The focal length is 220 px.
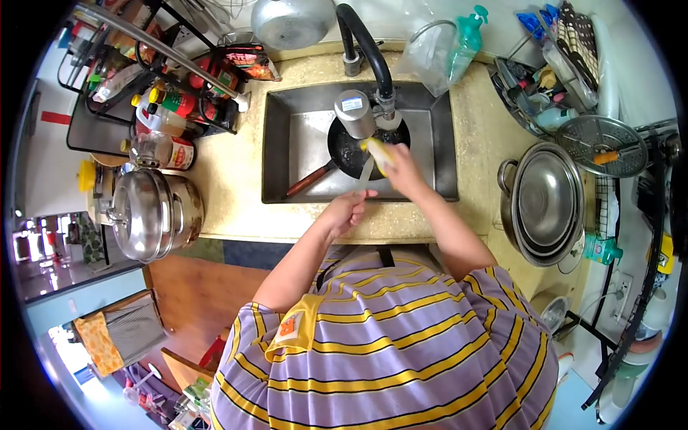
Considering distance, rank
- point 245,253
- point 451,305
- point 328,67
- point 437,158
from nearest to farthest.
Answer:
point 451,305 → point 328,67 → point 437,158 → point 245,253

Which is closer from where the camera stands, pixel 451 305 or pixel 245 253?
pixel 451 305

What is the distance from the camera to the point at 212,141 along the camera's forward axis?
614 millimetres

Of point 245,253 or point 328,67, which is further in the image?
point 245,253

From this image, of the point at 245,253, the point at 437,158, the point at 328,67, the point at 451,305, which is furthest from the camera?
the point at 245,253

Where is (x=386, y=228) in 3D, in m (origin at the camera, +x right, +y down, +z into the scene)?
(0.093, 0.062, 0.578)

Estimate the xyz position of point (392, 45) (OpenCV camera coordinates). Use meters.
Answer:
(0.119, -0.451, 0.500)

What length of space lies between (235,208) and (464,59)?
75.0 centimetres

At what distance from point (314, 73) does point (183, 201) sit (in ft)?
1.76

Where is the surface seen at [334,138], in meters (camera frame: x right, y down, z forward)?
(-0.056, -0.230, 0.746)

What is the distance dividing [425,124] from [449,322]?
2.393 feet

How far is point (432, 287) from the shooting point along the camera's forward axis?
0.29 m

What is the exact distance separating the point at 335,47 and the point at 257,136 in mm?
360

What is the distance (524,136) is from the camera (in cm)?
52.8

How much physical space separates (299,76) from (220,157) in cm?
35.5

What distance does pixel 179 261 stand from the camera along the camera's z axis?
1633mm

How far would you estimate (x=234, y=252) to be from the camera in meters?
1.48

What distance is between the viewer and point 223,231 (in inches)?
24.45

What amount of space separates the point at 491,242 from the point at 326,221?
1.553ft

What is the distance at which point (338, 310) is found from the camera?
10.59 inches

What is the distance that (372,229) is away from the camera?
1.912 ft

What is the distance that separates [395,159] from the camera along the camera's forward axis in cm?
49.3
